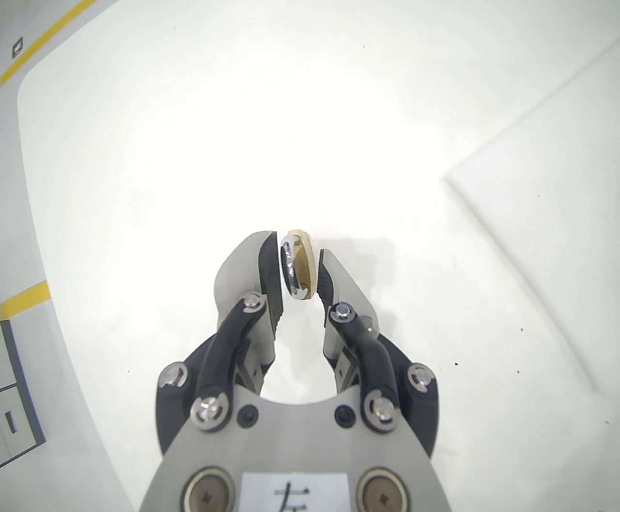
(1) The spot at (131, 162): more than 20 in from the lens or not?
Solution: Nope.
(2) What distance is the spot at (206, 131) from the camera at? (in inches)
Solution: 7.7 in.
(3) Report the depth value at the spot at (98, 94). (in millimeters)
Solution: 216 mm.
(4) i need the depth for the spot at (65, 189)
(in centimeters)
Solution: 22.6 cm.
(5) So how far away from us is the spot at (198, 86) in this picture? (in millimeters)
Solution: 195 mm.
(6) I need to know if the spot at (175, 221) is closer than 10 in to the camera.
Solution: Yep.
